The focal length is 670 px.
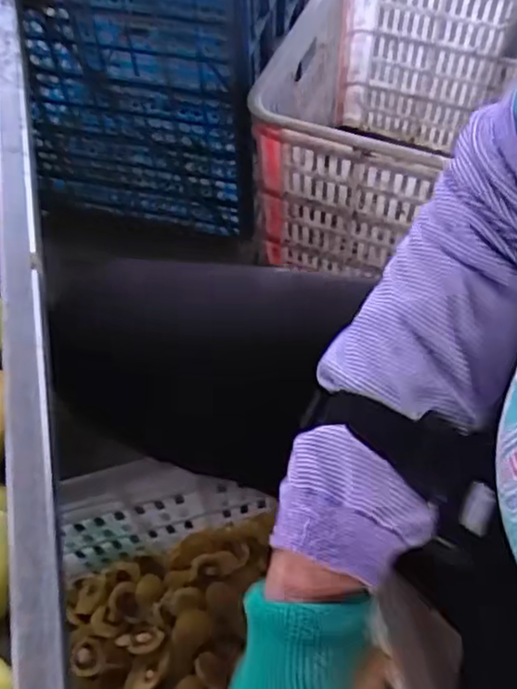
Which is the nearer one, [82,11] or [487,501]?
[487,501]

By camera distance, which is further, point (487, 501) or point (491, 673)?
point (491, 673)

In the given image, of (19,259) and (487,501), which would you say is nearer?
(487,501)

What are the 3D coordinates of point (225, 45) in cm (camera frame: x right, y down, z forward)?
(-3.5, -30.1, 66.1)

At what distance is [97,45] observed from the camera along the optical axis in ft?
2.240

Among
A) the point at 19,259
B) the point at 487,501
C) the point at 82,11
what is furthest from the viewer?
the point at 82,11

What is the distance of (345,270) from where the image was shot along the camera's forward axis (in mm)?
819

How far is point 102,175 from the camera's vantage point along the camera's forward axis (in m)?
0.850

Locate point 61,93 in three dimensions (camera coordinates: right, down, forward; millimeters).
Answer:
(-227, -289, 749)

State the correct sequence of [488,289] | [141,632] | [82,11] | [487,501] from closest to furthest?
[488,289], [487,501], [141,632], [82,11]

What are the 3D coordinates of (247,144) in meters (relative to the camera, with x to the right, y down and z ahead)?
(-0.015, -0.234, 0.774)

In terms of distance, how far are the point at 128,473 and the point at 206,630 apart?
0.181 meters

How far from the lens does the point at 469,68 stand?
0.857 metres

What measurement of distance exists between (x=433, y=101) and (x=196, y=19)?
1.356ft

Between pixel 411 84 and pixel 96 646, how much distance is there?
782 mm

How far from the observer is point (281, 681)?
0.887 feet

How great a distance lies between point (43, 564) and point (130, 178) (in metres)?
0.634

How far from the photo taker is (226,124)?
0.746m

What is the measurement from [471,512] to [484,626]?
0.349ft

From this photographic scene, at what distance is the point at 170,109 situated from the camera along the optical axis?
738 millimetres

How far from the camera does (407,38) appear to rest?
0.860m

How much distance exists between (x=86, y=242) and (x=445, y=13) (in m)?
0.546

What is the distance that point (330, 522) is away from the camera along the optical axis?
0.963 feet
